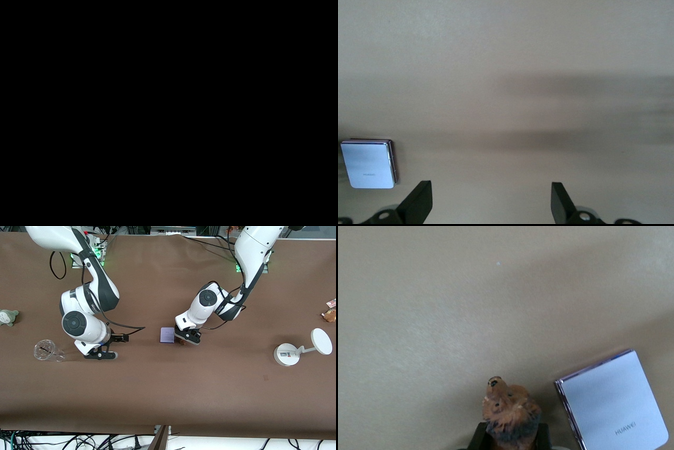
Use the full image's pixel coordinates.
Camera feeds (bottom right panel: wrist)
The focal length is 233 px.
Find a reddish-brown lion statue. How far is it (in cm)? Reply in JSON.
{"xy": [509, 425], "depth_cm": 13.1}
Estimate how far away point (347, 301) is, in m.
0.17
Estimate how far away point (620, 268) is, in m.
0.21
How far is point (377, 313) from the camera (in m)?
0.18
